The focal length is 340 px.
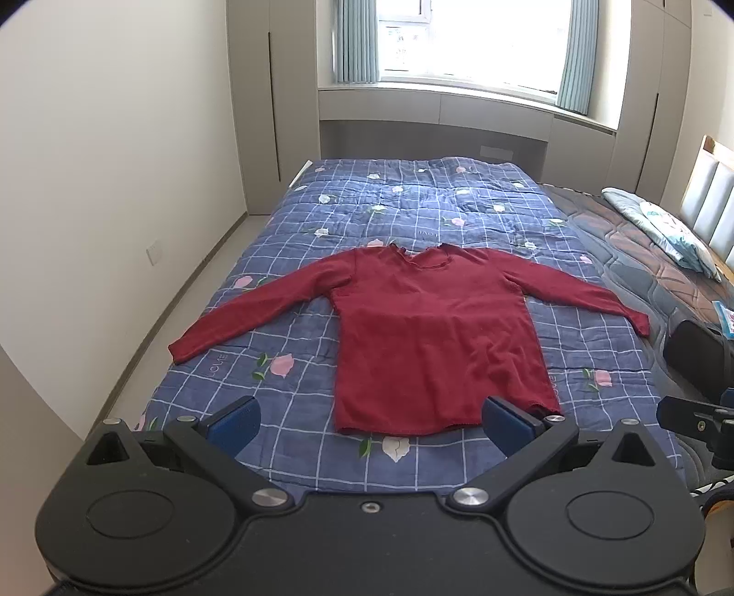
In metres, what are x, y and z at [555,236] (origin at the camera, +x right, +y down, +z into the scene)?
(0.545, -0.238, 0.901)

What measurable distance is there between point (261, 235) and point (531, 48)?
2.421m

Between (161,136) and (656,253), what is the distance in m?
2.107

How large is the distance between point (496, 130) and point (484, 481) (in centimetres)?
201.4

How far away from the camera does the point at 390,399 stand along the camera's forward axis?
1.674 ft

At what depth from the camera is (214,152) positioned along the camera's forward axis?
1607 mm

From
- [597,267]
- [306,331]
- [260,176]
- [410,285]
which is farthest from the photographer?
[260,176]

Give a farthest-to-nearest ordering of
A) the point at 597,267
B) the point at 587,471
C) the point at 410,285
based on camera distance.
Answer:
the point at 597,267 > the point at 410,285 > the point at 587,471

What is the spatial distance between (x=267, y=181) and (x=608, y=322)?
1997 mm

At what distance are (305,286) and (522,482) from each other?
64.4 cm

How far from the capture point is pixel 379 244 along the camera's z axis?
0.863 m

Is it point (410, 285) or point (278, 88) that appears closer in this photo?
point (410, 285)

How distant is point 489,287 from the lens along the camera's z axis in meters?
0.714

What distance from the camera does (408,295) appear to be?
700 mm

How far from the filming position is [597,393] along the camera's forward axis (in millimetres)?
503

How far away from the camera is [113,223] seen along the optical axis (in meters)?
0.996

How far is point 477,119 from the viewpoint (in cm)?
160.7

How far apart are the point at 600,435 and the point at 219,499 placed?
4.05 inches

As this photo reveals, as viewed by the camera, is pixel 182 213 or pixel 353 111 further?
pixel 353 111

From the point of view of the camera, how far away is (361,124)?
2.045 meters

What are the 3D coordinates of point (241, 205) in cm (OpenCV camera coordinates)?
(-84.6, -72.1, 203.9)

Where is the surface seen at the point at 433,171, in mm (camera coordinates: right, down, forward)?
(253, -602, 1320)

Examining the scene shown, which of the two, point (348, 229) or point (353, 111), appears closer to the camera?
point (348, 229)
